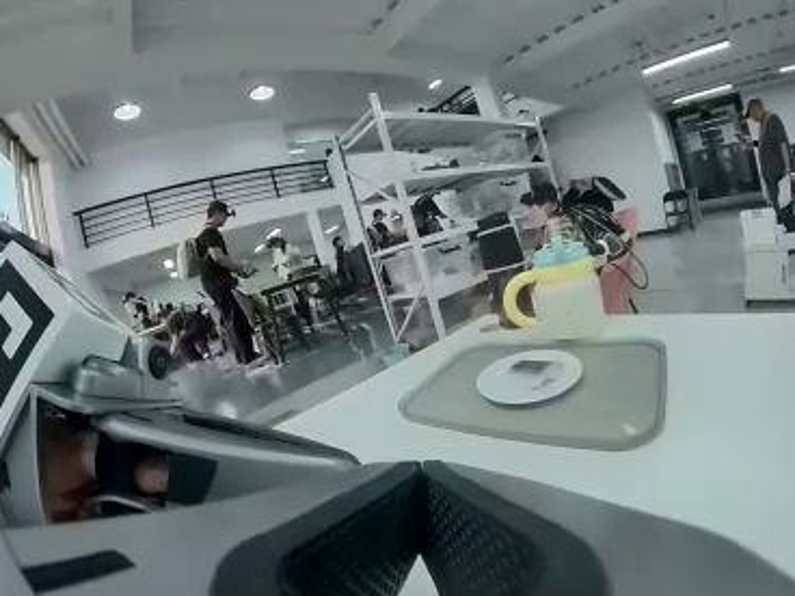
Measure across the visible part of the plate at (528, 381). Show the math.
Physical span ~ 15.1 cm
Edges: (475, 383), (581, 372)
Apparent span = sqrt((581 - 475)**2 + (383 - 372)**2) = 107 px
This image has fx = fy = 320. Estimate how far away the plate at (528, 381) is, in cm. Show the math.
Distance from the camera = focal length * physical span / apparent span = 320 * 15.1 / 107 = 45.2 cm
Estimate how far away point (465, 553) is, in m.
0.079
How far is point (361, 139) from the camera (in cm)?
216.6
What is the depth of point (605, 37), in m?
3.001
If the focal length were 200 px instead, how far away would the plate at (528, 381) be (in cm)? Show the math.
Distance from the camera = focal length * physical span / apparent span = 200 * 15.1 / 107 = 28.2 cm
